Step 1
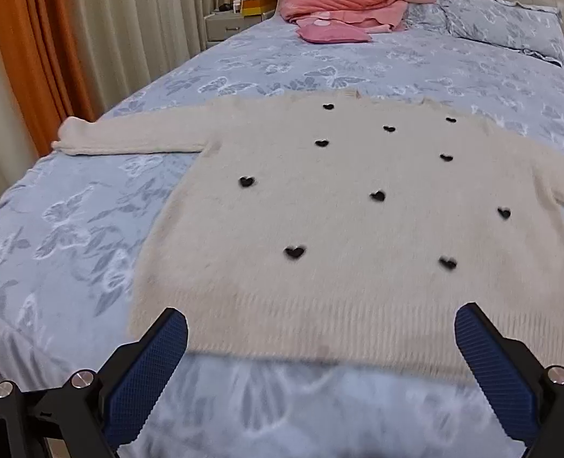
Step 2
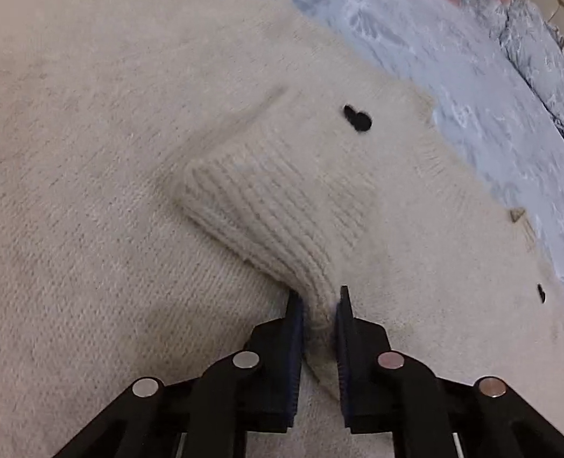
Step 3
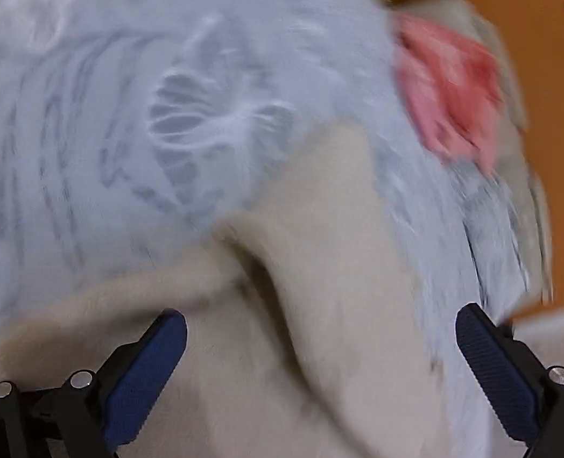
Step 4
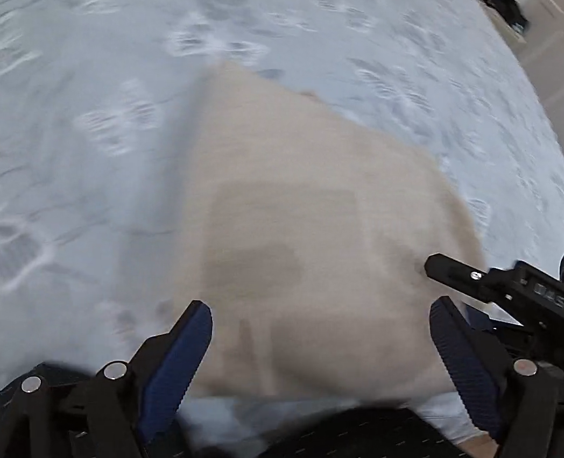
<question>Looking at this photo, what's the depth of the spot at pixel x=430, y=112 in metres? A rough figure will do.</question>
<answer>0.44 metres</answer>
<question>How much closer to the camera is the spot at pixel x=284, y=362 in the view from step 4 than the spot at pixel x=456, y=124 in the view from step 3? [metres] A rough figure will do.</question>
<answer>0.84 metres</answer>
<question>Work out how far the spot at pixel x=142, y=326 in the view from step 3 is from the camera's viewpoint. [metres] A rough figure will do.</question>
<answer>0.11 metres</answer>
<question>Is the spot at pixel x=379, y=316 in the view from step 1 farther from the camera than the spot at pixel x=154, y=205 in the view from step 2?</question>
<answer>yes</answer>
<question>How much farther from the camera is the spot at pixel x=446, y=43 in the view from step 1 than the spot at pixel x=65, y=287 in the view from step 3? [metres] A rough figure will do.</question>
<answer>0.91 metres</answer>
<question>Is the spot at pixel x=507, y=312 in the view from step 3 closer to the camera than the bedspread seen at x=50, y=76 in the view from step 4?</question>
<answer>no</answer>
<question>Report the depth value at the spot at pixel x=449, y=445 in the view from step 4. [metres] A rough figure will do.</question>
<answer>0.19 metres</answer>
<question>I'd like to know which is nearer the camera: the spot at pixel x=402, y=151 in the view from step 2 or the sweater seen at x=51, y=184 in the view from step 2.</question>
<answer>the sweater seen at x=51, y=184 in the view from step 2</answer>
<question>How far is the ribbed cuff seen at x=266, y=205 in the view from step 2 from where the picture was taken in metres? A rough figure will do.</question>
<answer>0.12 metres</answer>
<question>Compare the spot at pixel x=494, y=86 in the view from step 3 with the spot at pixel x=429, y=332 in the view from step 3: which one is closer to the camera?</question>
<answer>the spot at pixel x=429, y=332 in the view from step 3</answer>
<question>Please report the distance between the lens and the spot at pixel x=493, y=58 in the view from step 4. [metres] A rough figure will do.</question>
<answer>0.77 metres</answer>
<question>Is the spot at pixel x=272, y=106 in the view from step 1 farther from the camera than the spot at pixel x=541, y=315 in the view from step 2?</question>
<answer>yes</answer>
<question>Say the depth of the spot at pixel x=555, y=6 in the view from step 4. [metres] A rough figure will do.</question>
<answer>1.20 metres</answer>
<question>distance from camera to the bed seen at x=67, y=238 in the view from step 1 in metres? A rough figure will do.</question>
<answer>0.37 metres</answer>
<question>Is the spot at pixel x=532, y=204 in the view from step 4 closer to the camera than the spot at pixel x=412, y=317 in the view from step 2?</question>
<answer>no</answer>
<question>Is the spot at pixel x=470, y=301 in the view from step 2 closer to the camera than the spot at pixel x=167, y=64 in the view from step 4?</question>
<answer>yes</answer>
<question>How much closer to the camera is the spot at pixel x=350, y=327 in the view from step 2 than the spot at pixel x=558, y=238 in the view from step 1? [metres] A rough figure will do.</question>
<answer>0.20 metres</answer>
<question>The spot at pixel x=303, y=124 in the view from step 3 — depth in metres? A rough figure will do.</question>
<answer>0.25 metres</answer>
